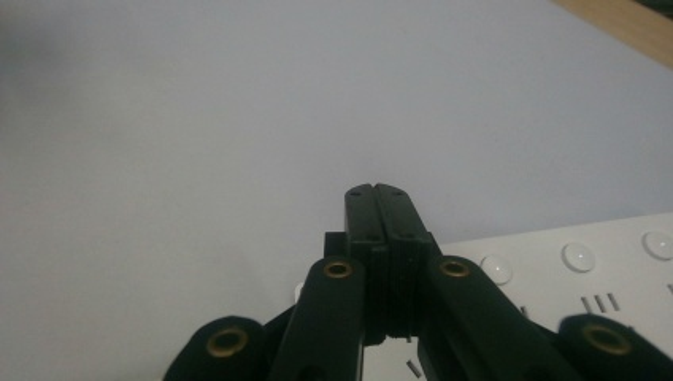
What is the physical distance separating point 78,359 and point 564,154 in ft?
1.027

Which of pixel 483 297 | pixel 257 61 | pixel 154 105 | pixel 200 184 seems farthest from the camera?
pixel 257 61

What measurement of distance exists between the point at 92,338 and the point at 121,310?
0.060ft

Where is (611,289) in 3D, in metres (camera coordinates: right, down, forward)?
(0.127, 0.046, 0.158)

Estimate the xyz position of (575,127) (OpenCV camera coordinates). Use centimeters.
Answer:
(17.0, -4.4, 24.3)

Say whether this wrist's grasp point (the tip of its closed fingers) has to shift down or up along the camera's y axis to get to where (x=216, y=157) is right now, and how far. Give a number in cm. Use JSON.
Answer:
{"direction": "up", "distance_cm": 2.9}

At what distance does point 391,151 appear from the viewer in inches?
9.34

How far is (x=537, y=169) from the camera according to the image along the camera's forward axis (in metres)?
0.227

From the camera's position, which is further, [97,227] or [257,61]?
[257,61]

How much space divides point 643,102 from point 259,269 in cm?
29.9

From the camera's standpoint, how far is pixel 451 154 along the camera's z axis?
23.4 cm

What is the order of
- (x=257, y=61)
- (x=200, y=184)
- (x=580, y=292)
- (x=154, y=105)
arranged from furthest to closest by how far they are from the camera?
(x=257, y=61), (x=154, y=105), (x=200, y=184), (x=580, y=292)

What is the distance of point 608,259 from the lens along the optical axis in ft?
0.541

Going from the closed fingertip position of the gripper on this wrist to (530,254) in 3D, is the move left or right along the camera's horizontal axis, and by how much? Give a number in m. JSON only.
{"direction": "right", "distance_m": 0.086}

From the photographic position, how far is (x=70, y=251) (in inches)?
8.12

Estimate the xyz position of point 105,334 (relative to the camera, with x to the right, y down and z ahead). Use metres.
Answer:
(-0.123, 0.077, 0.182)

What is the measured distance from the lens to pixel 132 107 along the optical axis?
0.865 feet

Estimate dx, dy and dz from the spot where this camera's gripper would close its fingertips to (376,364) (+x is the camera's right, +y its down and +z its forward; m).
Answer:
(0.008, 0.067, 0.033)

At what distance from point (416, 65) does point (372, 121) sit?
0.229 ft

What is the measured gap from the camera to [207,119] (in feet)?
0.838

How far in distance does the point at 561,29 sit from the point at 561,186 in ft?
0.549

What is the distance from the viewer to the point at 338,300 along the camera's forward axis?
0.063 metres

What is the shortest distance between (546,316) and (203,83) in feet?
0.895

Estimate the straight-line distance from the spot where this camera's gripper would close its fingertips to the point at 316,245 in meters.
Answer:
0.098

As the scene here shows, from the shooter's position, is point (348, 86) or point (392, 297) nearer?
point (392, 297)

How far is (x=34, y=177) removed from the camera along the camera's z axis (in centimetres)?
23.4

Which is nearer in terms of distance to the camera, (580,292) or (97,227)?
(580,292)
